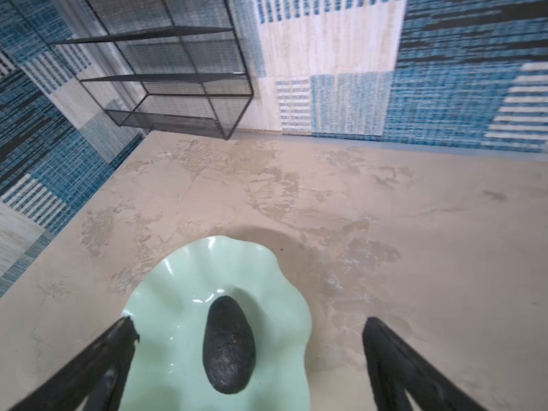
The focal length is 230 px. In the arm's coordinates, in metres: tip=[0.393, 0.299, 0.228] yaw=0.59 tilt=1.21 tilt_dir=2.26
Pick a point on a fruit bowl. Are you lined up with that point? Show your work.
Fruit bowl: at (214, 267)
Where the gripper would land if it went straight down: (294, 382)
Gap right in the image ≈ -0.094 m
Gap up in the image ≈ 0.126 m
Image right, in the arm's axes = (cos(yaw), sin(yaw)) = (cos(0.59), sin(0.59)) = (0.831, 0.556)
Image up, in the arm's axes = (-sin(yaw), cos(yaw)) = (-0.556, 0.831)
Move = gap right × image right + gap up × image up = -0.094 × (0.831, 0.556) + 0.126 × (-0.556, 0.831) = (-0.148, 0.052) m
New position = tip + move = (0.393, 0.299) + (-0.148, 0.052) = (0.245, 0.351) m
Distance to move = √((-0.148)² + 0.052²) = 0.157 m
Lined up (within 0.02 m)? 0.157 ≥ 0.02, so no
